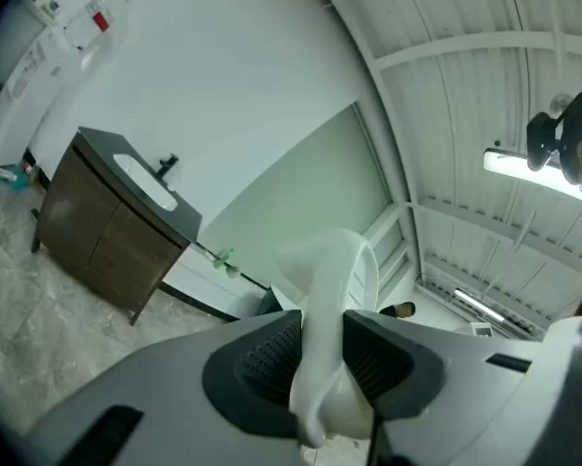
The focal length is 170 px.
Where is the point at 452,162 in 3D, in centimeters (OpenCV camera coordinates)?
(176.3, -79.2, 127.1)

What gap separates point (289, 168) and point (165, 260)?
1.177 metres

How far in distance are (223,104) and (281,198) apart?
0.898 m

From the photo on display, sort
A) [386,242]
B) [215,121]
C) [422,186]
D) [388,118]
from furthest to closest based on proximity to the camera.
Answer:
[386,242] → [422,186] → [388,118] → [215,121]

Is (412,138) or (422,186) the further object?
(422,186)

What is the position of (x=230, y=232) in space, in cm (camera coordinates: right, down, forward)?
(-54.7, -0.4, 150.5)

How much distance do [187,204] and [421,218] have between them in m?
3.043

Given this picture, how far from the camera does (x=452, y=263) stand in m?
2.470

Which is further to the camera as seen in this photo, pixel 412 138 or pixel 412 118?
pixel 412 138

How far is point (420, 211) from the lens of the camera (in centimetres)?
210.0

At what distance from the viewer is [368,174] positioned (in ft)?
6.174

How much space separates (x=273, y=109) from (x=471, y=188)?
2252 mm

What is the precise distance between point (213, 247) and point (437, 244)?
11.954ft

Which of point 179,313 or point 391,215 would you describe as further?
point 391,215

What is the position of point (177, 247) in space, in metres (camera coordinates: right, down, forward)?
(-0.557, 0.069, 0.771)

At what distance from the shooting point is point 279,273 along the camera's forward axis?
6.272 feet

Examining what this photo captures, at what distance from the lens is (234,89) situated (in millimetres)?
928

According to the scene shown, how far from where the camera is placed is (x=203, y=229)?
1.229 meters

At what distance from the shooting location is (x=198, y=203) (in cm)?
115.0

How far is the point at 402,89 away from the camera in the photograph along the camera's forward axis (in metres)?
1.124

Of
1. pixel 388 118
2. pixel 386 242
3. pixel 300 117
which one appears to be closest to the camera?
pixel 300 117

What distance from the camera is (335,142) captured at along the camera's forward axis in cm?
154.5

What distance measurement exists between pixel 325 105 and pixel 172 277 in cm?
188.8
